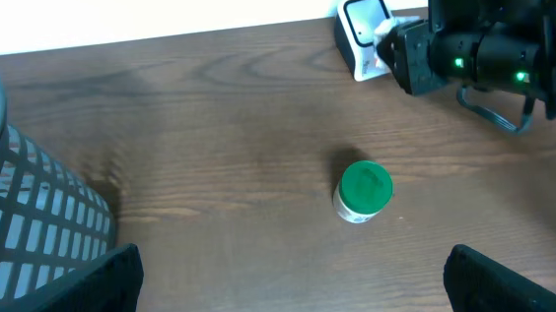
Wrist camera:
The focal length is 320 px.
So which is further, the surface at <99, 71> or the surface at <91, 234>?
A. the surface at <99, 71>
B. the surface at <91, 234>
A

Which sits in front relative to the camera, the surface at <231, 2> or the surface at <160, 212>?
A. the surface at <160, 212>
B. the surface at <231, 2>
A

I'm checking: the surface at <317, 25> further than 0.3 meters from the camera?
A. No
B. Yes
B

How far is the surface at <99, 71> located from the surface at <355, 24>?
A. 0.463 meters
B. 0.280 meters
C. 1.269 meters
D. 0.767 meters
A

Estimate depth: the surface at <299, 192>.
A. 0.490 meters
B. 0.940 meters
A

